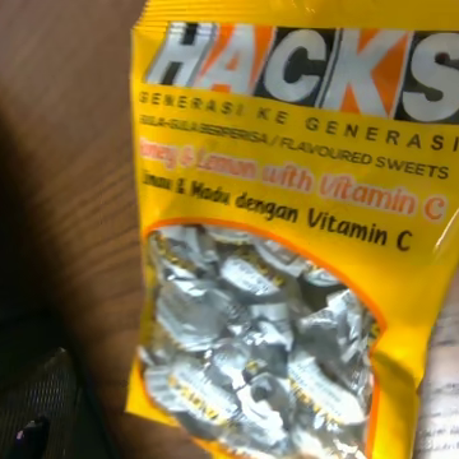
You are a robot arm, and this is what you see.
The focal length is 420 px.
Compute the depth of the yellow packet at [305, 218] in camera coordinates. Use metres. 0.100 metres
Is the yellow packet at [305, 218] further left than the gripper is? nope
